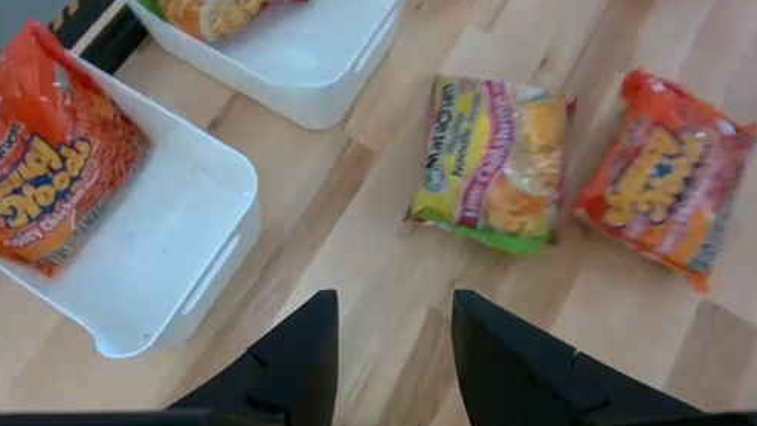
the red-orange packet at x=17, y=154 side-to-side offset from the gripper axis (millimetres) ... left: 216
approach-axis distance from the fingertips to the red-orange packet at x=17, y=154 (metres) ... 0.202
